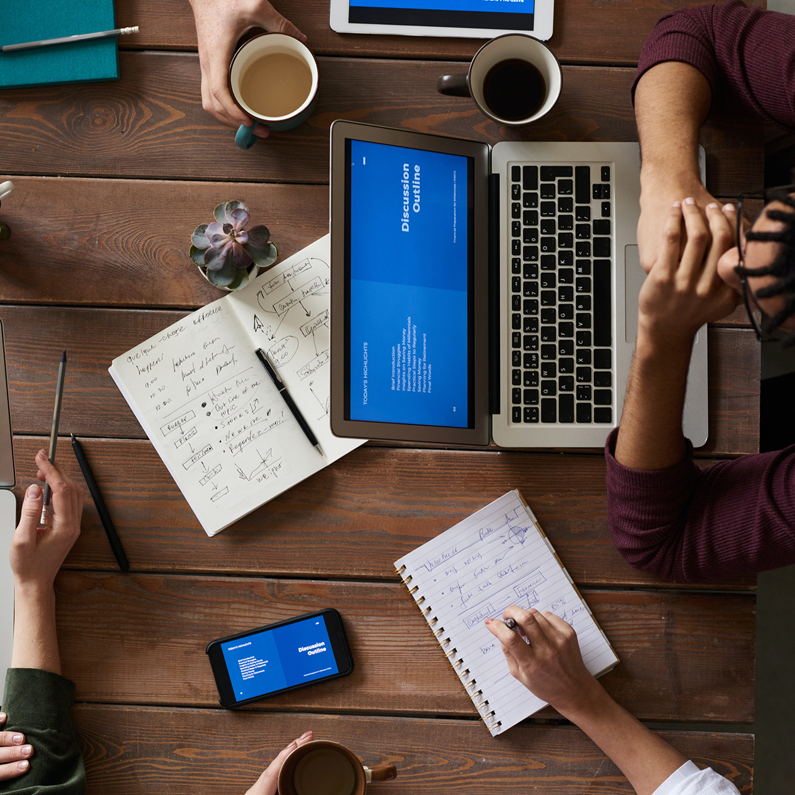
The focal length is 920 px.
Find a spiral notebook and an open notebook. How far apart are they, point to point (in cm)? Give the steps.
Spiral notebook: pixel (486, 591), depth ≈ 98.8 cm
Open notebook: pixel (238, 394), depth ≈ 100.2 cm
Offset across the image ≈ 33.9 cm
Depth offset = 100.2 - 98.8 = 1.4 cm
Total distance = √(offset across the image² + depth offset²) = √(33.9² + 1.4²) = 33.9 cm
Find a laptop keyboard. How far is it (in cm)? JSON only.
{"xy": [560, 294], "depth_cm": 98.1}
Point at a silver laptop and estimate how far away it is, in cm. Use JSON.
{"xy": [486, 290], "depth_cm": 97.1}
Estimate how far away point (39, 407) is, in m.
1.008
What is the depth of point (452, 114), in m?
1.018
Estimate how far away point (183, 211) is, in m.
1.020
